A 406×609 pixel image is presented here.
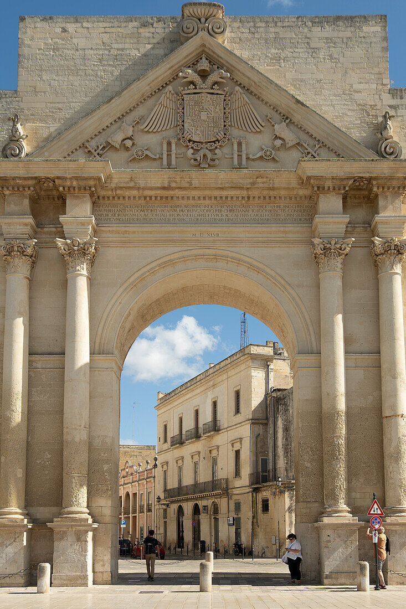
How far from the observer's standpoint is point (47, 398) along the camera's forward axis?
19.8 meters

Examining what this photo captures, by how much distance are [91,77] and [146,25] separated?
211 centimetres

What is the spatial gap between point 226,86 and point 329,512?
36.8ft

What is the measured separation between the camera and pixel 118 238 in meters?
20.8

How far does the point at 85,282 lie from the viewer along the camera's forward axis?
1998cm

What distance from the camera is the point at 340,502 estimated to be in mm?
18703

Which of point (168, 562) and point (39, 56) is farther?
point (168, 562)

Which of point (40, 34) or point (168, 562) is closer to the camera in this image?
point (40, 34)

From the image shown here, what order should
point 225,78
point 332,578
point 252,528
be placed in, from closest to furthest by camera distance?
point 332,578 < point 225,78 < point 252,528

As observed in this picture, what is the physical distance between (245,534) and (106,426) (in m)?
26.7

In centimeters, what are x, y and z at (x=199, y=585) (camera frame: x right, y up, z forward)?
(-7, -607, 1750)

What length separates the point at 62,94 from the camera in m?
21.8

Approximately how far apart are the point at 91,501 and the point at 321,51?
43.6 ft

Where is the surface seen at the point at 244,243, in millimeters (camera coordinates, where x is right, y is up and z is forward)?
(1069, 1576, 20859)

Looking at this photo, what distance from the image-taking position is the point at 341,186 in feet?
66.8

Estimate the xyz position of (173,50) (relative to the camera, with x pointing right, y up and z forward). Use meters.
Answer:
(-0.79, 6.87, 21.92)

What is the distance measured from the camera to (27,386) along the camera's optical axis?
19.7 meters

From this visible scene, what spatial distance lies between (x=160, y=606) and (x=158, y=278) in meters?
8.80

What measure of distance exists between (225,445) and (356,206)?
101 ft

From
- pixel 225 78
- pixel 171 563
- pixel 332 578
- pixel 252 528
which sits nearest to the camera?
pixel 332 578

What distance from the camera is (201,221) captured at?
827 inches

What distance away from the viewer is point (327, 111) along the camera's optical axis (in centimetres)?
2177
